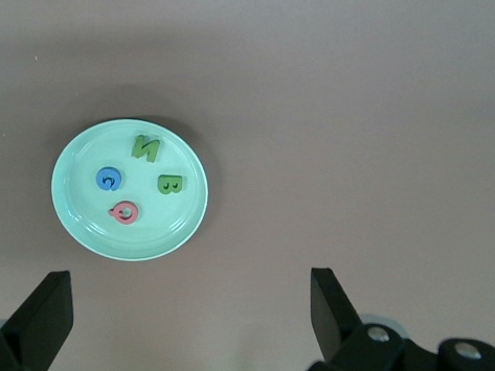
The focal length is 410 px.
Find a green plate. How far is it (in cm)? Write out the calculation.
Location: (130, 187)
Edge pixels: (51, 190), (207, 190)
Size in pixels = 207 - 51 = 156 px
Actual size ≈ 19.8 cm
Distance from the camera = focal length × actual size / size in pixels = 410 × 19.8 / 156 = 52.0 cm
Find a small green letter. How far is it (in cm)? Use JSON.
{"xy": [170, 184], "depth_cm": 53.4}
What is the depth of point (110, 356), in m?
0.62
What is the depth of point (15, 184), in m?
0.53
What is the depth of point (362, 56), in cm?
50.4
